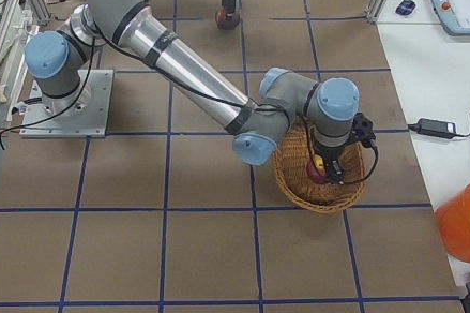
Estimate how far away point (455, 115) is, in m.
1.303
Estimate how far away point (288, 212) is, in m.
1.058
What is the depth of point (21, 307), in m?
0.943
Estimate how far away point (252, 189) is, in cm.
109.4
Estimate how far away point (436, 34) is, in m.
1.483
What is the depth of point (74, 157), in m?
1.148
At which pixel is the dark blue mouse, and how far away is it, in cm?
(407, 6), 153.3 cm
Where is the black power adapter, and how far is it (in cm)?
(431, 128), 125.5 cm
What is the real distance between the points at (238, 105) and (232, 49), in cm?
67.5
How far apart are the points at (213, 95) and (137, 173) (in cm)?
47.3
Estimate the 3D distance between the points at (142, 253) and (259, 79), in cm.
65.3
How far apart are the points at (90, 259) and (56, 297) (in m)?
0.114
